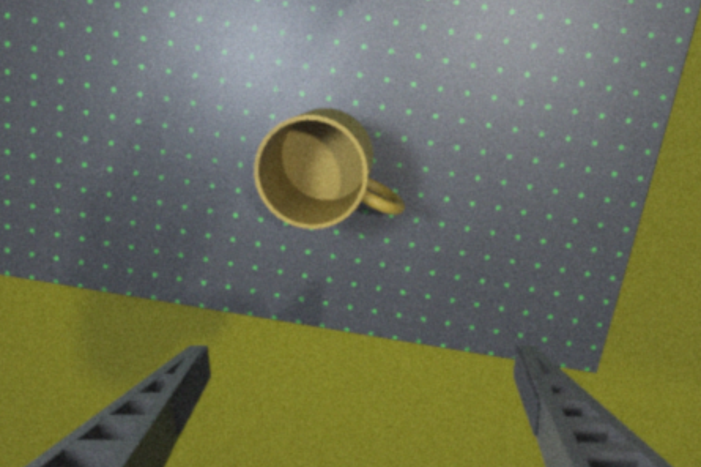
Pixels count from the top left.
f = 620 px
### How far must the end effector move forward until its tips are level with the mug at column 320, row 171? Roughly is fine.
379 mm

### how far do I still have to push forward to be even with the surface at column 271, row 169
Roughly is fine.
332 mm

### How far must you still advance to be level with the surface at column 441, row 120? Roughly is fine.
385 mm

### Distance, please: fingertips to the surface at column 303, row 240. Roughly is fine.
397 mm

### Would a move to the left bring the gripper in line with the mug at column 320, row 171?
Yes

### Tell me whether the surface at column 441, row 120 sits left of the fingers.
No

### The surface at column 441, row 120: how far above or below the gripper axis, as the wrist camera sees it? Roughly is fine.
20 mm up

